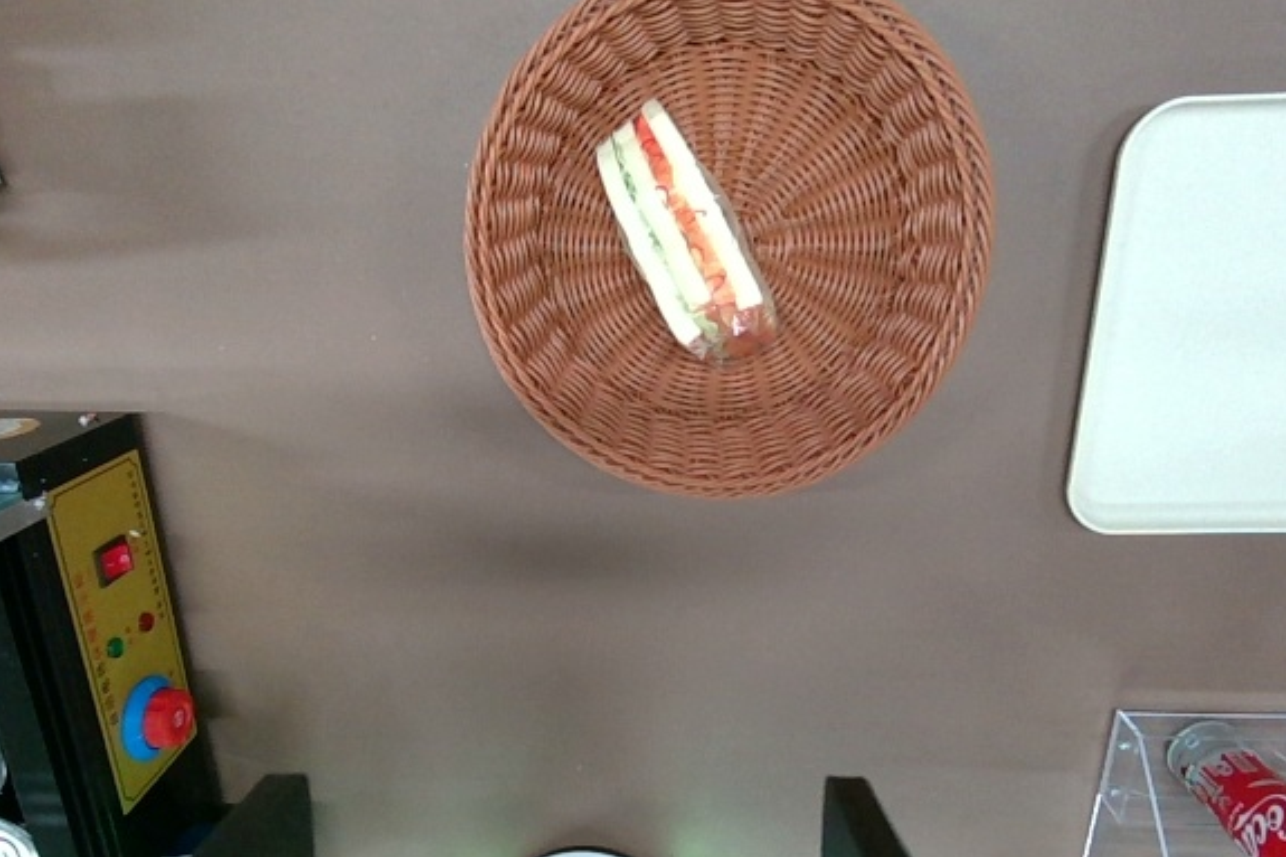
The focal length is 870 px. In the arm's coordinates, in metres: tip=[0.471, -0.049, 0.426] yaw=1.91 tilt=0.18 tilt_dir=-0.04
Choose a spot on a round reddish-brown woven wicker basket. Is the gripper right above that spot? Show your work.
Round reddish-brown woven wicker basket: at (828, 117)
Going straight down, the gripper lands at: (659, 379)
Offset right in the picture ~ 0.098 m
Offset up in the picture ~ 0.151 m
Picture right, in the arm's axes = (cos(yaw), sin(yaw)) = (cos(1.91), sin(1.91)) = (-0.333, 0.943)
Picture up, in the arm's axes = (-sin(yaw), cos(yaw)) = (-0.943, -0.333)
Move = offset right * picture right + offset up * picture up = 0.098 * (-0.333, 0.943) + 0.151 * (-0.943, -0.333) = (-0.175, 0.042) m
Goal = tip + move = (0.471, -0.049) + (-0.175, 0.042) = (0.296, -0.007) m
Distance to move = sqrt((-0.175)**2 + 0.042**2) = 0.180 m
Lined up (within 0.02 m)? 0.180 >= 0.02, so no
